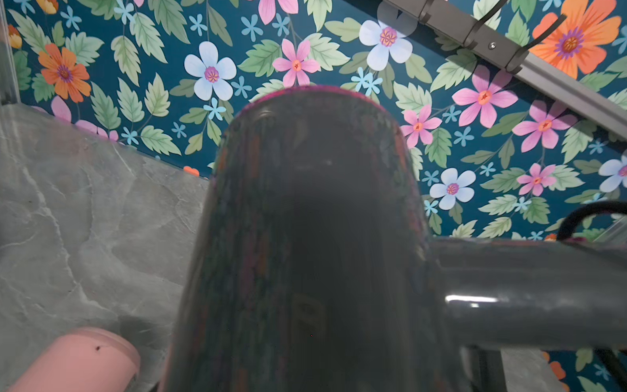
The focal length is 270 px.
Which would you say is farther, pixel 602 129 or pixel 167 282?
pixel 602 129

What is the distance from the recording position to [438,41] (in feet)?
1.344

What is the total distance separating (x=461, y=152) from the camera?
493 mm

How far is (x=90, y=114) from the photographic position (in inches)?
20.88

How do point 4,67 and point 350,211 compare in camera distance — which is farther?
point 4,67

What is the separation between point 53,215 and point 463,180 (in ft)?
2.157

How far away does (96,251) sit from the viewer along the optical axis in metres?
0.341

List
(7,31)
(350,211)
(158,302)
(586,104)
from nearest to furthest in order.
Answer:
(350,211) < (158,302) < (586,104) < (7,31)

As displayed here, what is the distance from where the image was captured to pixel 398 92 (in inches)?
17.89

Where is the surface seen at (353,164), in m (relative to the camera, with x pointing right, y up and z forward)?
(0.011, 0.008, 0.076)

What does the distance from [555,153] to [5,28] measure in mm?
992

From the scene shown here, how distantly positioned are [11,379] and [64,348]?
0.283 ft

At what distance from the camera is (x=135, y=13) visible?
44.5 centimetres

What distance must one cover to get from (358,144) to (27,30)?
2.266 ft

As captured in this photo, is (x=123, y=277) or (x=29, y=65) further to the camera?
(x=29, y=65)

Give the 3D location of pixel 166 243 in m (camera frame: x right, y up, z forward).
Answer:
(-0.212, -0.065, 0.388)

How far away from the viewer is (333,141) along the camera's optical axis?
78 millimetres

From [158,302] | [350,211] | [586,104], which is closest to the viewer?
[350,211]

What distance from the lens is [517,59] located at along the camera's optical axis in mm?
371

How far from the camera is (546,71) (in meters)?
0.389

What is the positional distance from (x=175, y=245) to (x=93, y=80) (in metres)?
0.355

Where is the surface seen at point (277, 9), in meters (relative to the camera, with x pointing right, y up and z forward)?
(-0.055, 0.269, 0.417)

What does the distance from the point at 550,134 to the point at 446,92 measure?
20.4cm
